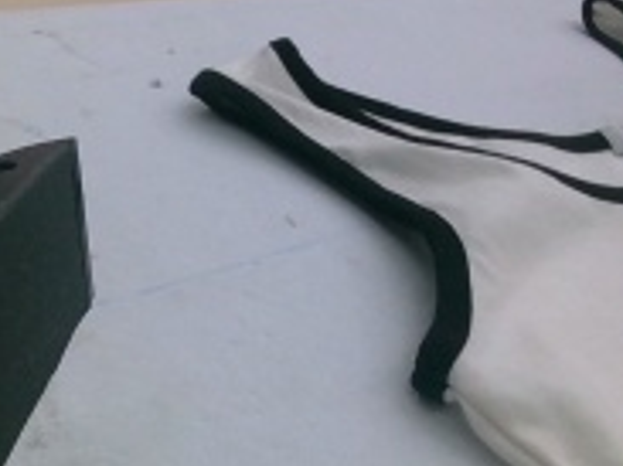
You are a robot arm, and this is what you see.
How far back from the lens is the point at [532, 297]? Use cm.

Estimated at 21.4 centimeters.

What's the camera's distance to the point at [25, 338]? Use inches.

3.4 inches or so.

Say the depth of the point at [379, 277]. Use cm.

It's about 21.2 centimeters away.

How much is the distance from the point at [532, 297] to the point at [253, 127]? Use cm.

My estimate is 11.8 centimeters.

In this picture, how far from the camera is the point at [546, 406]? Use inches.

Its depth is about 7.1 inches.

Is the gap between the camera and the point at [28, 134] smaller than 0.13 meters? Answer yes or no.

No.

